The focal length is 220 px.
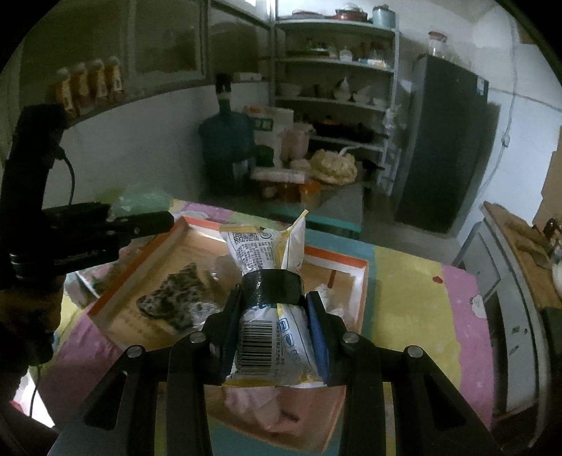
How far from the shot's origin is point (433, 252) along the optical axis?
4.726 feet

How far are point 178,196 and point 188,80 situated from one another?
2.017 feet

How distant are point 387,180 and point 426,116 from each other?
2.921ft

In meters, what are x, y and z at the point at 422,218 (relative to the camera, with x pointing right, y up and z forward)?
(1.288, 0.184, 1.591)

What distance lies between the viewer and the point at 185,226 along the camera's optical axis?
1.137ft

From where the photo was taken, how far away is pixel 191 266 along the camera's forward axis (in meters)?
0.241

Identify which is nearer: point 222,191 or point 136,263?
point 136,263

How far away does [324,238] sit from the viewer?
34.3 cm

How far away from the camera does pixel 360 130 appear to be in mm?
1559

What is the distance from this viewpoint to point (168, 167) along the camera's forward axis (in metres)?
0.792

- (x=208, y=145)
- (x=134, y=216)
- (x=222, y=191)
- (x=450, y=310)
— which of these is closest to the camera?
(x=134, y=216)

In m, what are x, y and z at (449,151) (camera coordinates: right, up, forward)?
(1.300, 0.663, 1.143)

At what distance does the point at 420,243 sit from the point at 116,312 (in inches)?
75.71

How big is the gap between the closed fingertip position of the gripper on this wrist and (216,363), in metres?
0.066

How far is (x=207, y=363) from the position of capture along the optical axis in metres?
0.068

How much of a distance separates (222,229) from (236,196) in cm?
92.7

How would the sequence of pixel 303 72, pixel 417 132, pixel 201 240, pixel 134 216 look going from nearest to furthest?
pixel 134 216
pixel 201 240
pixel 417 132
pixel 303 72

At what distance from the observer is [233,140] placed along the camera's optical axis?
88.1 centimetres

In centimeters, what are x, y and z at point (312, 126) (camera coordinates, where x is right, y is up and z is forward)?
(30.1, 94.7, 161.3)

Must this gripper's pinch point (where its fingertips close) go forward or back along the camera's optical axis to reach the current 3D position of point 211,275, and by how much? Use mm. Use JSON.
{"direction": "forward", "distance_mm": 105}

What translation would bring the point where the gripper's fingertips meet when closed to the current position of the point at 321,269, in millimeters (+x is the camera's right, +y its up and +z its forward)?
(60, -5, 158)

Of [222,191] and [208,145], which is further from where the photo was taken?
[222,191]

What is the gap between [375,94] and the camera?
137.9cm

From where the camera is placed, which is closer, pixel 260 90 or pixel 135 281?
pixel 135 281

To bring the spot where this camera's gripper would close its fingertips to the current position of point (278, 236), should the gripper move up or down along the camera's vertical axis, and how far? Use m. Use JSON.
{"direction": "up", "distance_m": 0.038}

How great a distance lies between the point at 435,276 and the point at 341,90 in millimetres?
1664

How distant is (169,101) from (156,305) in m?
0.850
